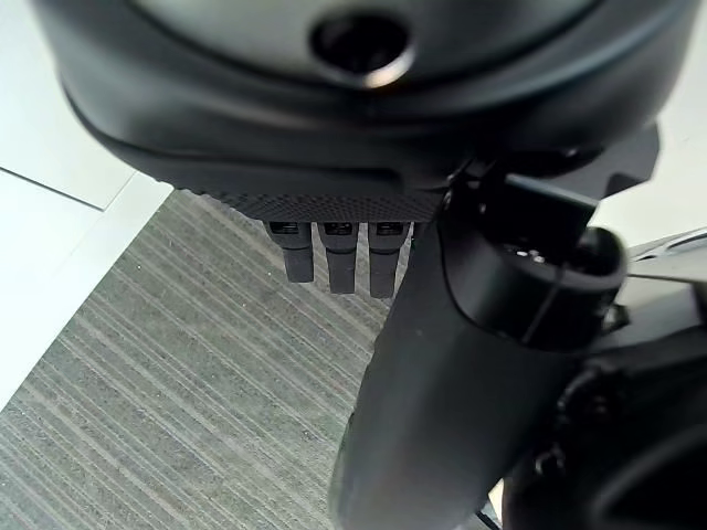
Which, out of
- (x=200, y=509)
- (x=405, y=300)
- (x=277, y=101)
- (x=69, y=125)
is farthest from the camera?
(x=200, y=509)

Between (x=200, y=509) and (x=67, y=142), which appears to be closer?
(x=67, y=142)

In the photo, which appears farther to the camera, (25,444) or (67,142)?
(25,444)

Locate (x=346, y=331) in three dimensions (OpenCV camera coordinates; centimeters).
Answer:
(-4.2, 9.4, 59.5)

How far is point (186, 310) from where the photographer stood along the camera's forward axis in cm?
59.8

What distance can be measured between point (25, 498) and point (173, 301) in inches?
17.59

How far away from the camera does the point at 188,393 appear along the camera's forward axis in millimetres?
592

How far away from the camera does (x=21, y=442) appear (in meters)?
0.59

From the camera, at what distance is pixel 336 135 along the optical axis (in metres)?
0.05

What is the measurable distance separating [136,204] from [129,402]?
346 millimetres

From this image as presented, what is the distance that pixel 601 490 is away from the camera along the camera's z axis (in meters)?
0.06

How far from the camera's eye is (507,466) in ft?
0.23

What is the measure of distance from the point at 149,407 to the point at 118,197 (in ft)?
1.19

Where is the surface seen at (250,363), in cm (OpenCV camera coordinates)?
(-21.2, 15.0, 59.3)

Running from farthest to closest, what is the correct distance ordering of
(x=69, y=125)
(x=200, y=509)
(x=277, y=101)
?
1. (x=200, y=509)
2. (x=69, y=125)
3. (x=277, y=101)

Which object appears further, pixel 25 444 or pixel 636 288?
pixel 25 444

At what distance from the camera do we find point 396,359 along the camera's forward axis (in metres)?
0.07

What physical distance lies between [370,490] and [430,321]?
5.3 cm

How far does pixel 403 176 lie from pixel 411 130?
0.01 m

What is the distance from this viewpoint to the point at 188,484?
23.06 inches

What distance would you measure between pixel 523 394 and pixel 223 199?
2.99 inches

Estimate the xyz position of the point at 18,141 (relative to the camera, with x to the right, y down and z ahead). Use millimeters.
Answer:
(-382, -149, 356)

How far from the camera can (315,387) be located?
1.935 ft
